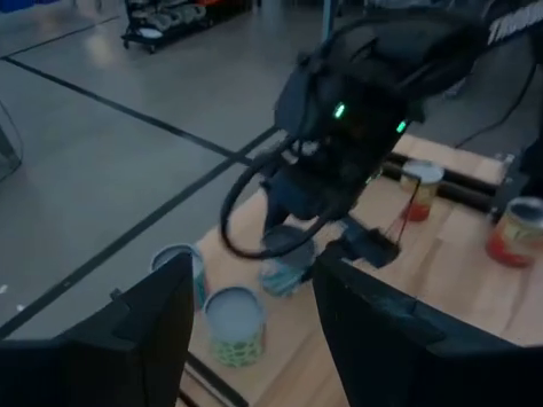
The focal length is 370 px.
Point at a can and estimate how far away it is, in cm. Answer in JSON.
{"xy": [530, 218], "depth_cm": 58.7}
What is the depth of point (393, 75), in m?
0.297
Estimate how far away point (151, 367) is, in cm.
6.4
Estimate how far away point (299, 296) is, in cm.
44.6
